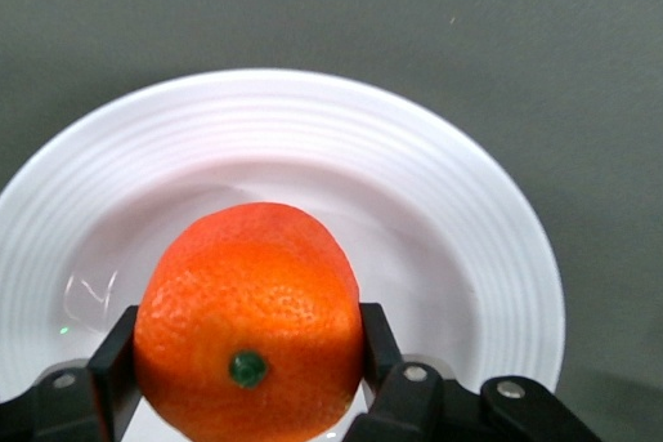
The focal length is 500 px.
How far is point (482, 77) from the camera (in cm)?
18.8
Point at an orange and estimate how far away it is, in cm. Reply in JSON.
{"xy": [250, 330], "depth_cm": 12.1}
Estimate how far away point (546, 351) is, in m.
0.190
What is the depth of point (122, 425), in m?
0.130
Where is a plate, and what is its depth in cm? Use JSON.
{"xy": [442, 237], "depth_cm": 18.2}
